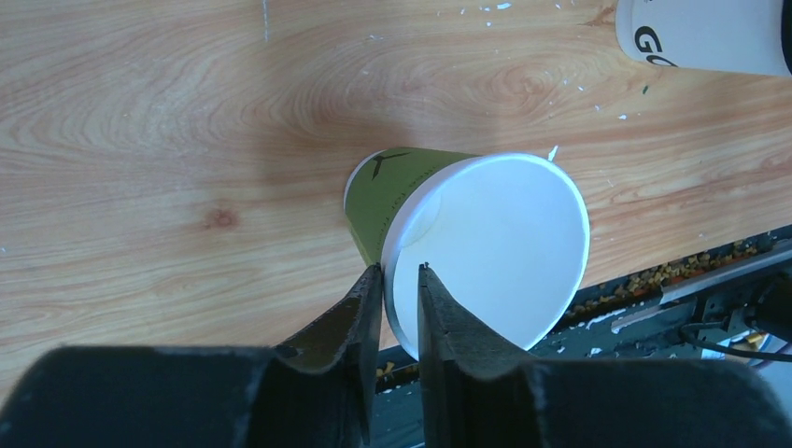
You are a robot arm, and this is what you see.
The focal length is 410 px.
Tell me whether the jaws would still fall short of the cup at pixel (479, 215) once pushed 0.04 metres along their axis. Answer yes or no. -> yes
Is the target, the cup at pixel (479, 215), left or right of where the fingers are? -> right
